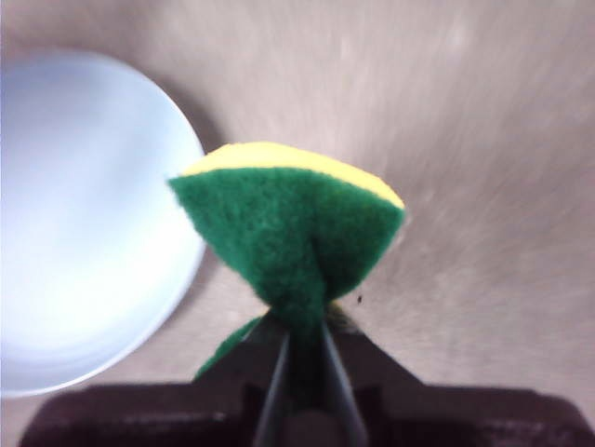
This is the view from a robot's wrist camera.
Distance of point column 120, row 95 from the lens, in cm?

27.1

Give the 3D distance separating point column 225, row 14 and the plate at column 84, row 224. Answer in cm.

17.3

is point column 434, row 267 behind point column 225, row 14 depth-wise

no

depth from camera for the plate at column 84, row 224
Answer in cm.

26.3

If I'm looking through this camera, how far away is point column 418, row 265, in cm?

25.3

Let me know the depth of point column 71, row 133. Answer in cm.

27.6

